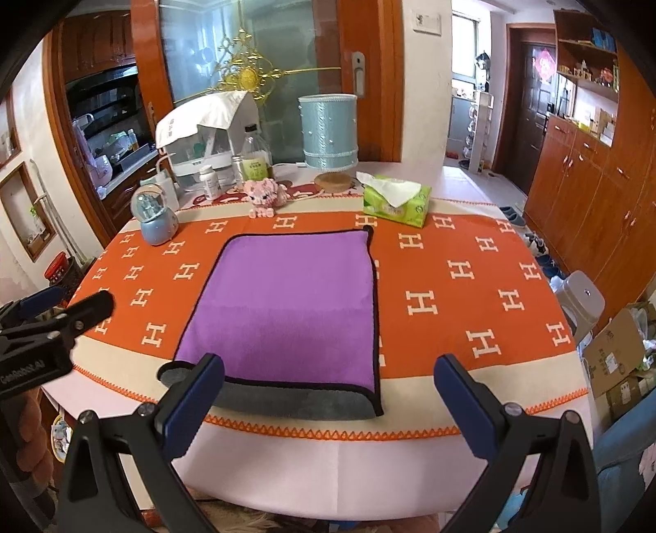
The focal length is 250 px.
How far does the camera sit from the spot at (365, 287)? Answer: The distance between the lens and the spot at (365, 287) is 15.2in.
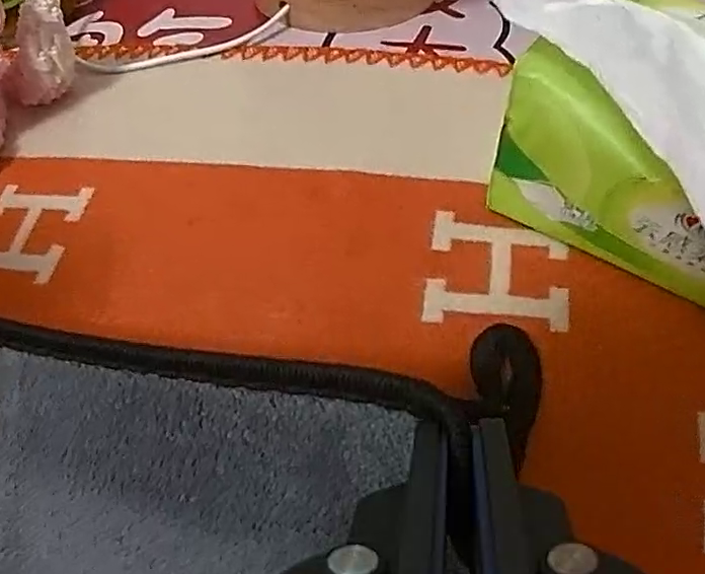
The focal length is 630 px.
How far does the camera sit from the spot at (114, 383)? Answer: The distance between the lens and the spot at (114, 383) is 6.7in.
